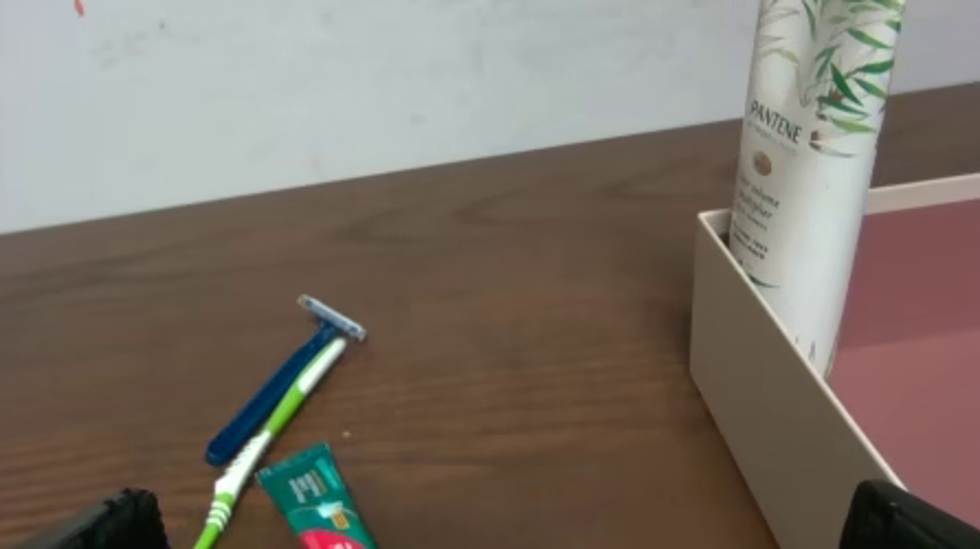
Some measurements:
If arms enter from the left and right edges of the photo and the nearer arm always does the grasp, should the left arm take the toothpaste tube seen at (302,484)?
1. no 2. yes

2

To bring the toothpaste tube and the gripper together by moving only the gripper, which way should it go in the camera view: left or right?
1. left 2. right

1

